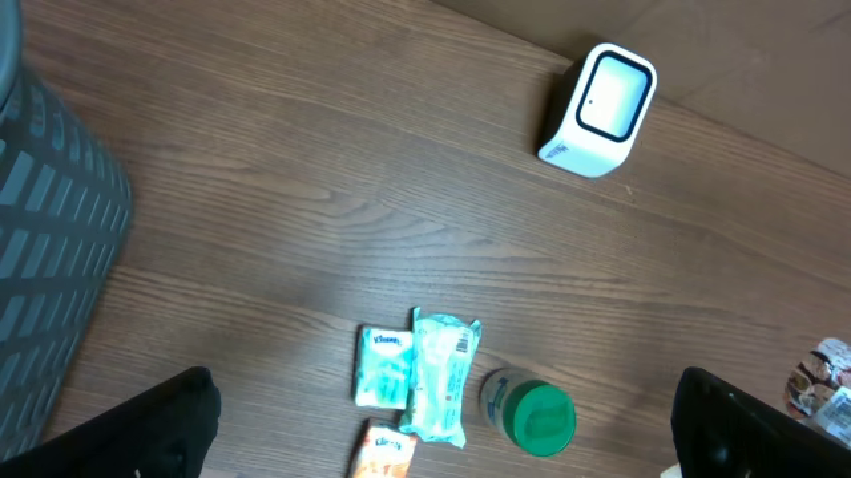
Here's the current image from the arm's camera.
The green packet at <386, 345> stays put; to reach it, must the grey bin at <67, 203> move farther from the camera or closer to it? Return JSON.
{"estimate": "farther"}
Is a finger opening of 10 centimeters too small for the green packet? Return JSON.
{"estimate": false}
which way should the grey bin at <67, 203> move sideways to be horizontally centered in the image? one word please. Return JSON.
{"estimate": "right"}
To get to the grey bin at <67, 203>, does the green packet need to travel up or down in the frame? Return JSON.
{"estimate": "up"}
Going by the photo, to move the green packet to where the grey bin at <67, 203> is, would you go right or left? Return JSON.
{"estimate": "left"}
